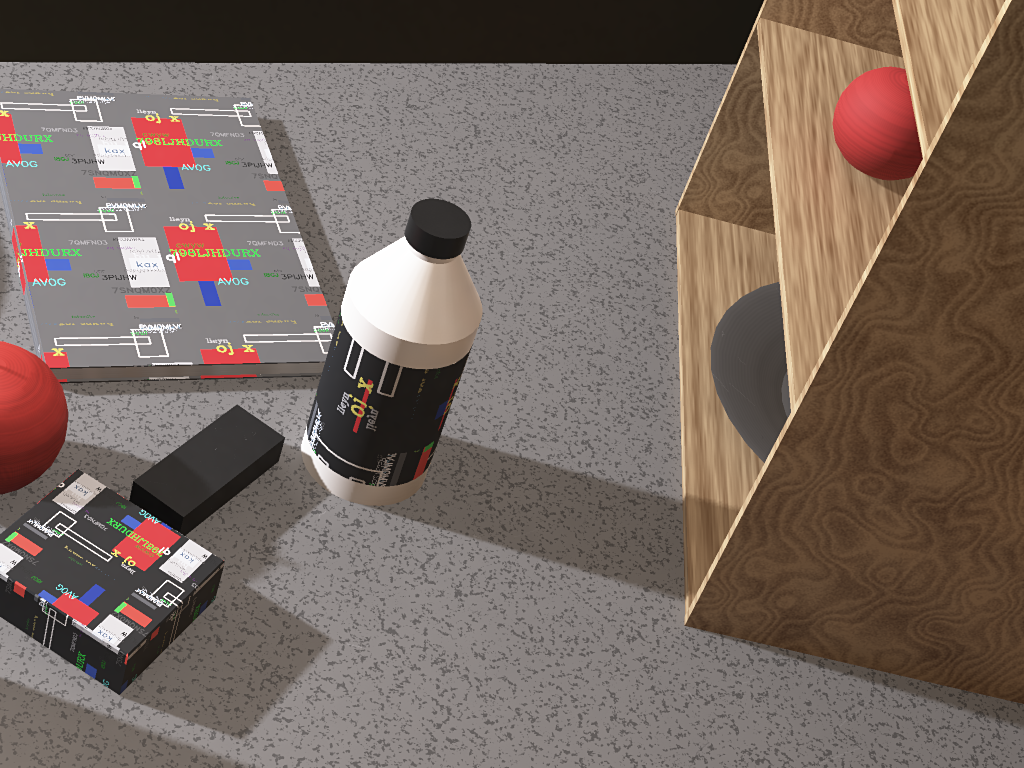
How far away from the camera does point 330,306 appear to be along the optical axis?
43.29 inches

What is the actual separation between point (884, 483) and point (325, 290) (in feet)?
1.191

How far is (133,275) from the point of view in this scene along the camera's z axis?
1.054 meters

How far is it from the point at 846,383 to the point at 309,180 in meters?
0.435

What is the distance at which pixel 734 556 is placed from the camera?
956 mm

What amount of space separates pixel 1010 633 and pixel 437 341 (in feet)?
1.107

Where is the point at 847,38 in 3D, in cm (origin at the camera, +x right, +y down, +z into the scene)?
(20.7, -21.4, 116.9)

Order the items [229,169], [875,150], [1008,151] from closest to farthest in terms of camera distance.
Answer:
[1008,151] < [875,150] < [229,169]

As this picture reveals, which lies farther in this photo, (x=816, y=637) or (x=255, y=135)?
(x=255, y=135)

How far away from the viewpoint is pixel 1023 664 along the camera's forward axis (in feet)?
3.275

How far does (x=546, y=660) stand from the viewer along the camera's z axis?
3.110ft

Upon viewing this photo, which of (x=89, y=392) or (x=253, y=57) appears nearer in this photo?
(x=89, y=392)

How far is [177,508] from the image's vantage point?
929mm

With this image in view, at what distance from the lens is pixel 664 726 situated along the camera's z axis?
0.938 metres

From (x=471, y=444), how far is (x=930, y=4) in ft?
1.124

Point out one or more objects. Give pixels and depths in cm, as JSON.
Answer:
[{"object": "bottle", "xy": [395, 362], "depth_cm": 92.5}]

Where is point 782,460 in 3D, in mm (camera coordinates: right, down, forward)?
(130, 37, 910)

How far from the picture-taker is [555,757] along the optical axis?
0.905 m
